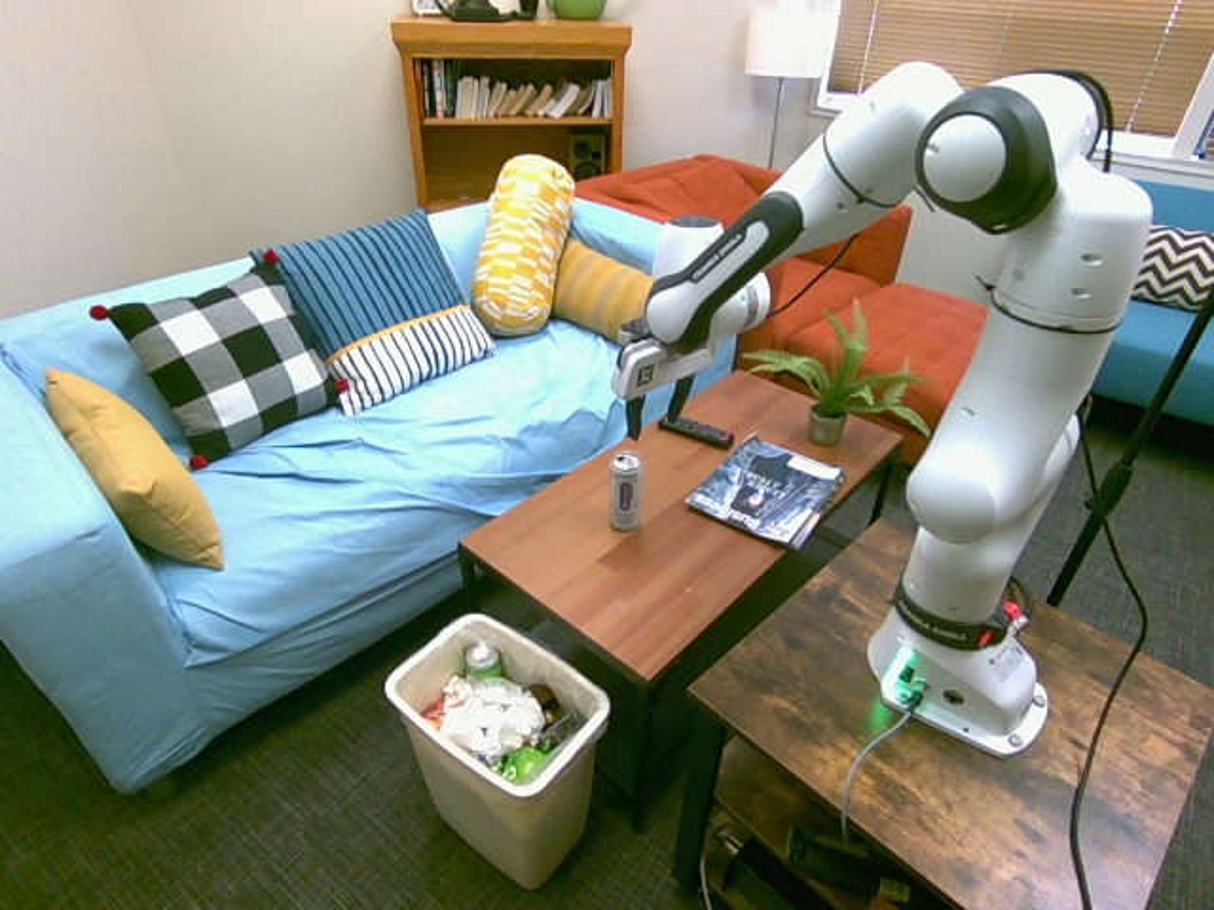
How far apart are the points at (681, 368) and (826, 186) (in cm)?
41.7
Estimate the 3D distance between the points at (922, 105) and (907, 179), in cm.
7.3
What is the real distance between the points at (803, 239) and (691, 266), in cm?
13.6
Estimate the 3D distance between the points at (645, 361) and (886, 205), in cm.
39.7
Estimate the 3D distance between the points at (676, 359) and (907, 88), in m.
0.51
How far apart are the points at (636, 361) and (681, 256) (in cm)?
15.7
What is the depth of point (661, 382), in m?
1.13
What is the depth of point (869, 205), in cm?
77.5
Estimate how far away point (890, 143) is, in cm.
71.8
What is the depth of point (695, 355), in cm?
115.7
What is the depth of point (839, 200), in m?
0.78
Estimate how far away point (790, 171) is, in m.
0.81
